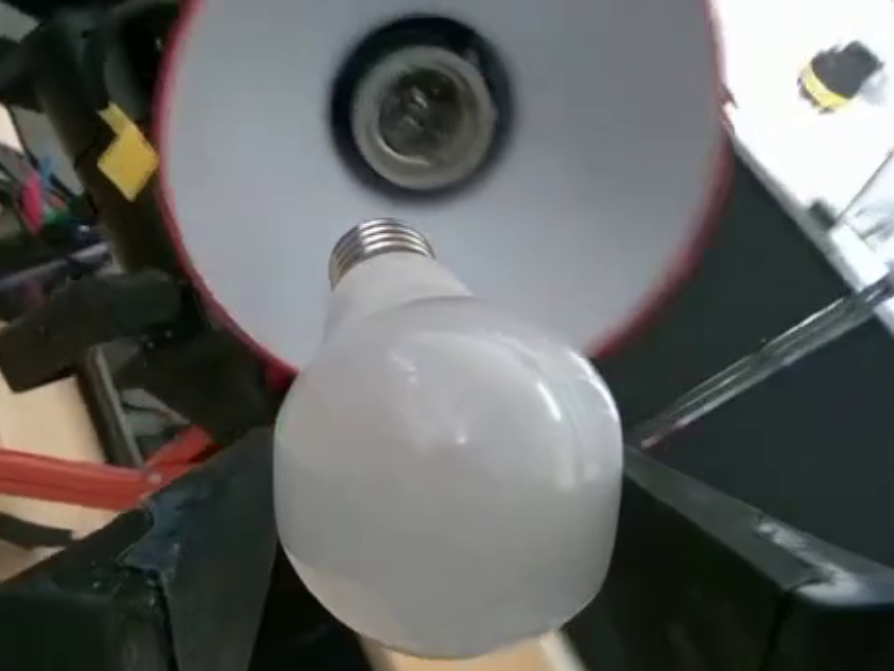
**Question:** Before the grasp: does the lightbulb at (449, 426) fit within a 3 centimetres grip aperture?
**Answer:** No.

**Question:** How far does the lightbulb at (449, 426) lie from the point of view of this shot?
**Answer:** 0.089 metres.

